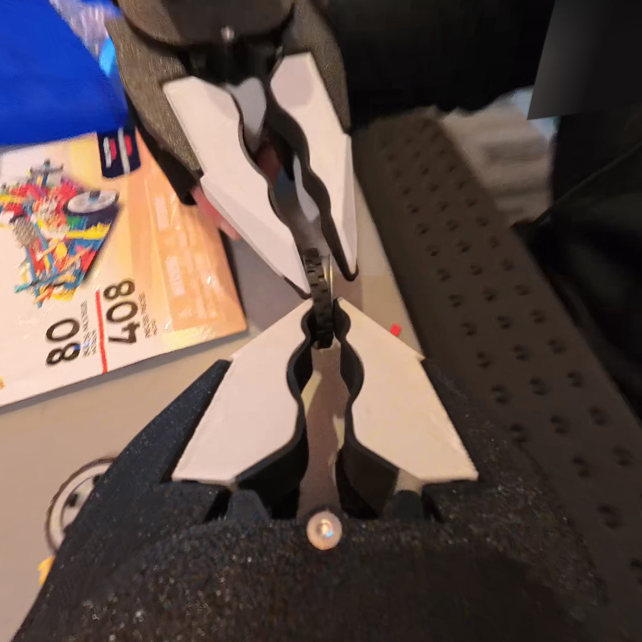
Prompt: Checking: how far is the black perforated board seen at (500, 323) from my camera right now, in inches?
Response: 7.5 inches.

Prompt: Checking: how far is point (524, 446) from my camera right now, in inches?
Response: 6.1 inches.

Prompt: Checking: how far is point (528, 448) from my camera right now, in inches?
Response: 6.0 inches.

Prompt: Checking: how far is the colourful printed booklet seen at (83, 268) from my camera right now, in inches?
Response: 8.8 inches.

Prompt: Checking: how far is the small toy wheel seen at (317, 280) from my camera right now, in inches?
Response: 5.3 inches.

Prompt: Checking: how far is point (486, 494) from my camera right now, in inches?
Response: 2.3 inches.

